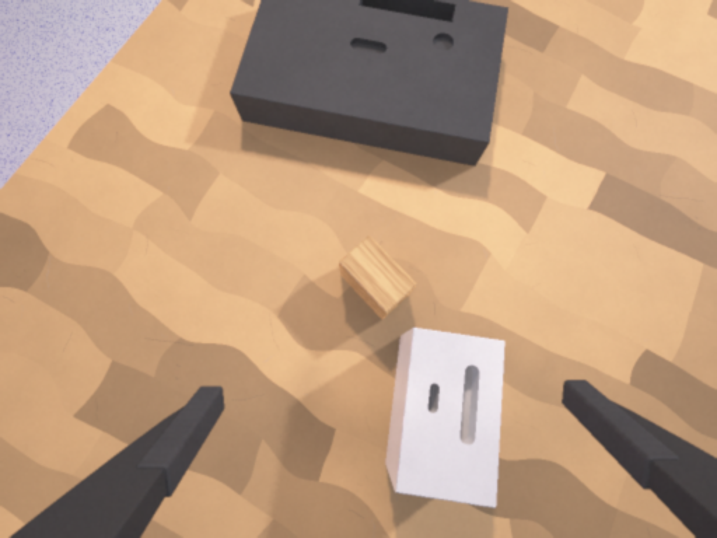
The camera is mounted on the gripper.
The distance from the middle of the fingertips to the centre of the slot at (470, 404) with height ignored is 0.05m.
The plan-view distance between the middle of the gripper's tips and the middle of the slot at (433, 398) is 0.03m.
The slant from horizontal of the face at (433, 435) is 0°.
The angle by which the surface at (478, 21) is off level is 0°.
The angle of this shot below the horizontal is 76°.
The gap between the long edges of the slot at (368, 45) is 0.01m.
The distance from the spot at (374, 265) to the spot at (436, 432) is 0.10m.
